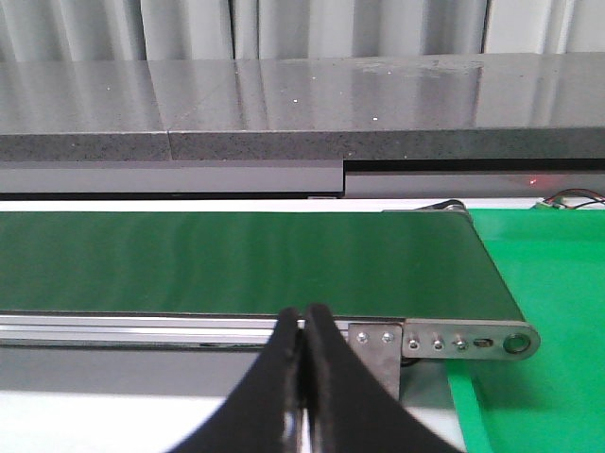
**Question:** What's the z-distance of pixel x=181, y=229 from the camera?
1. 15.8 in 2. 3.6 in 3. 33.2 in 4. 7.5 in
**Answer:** 1

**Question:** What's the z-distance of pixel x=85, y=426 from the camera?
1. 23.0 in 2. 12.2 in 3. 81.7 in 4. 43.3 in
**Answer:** 2

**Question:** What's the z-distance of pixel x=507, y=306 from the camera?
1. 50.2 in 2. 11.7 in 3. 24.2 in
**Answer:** 2

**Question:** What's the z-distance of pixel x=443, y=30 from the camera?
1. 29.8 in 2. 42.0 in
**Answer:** 2

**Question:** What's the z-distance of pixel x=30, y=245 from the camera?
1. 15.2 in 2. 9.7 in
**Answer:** 1

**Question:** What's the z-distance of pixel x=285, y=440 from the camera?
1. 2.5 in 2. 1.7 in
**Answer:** 1

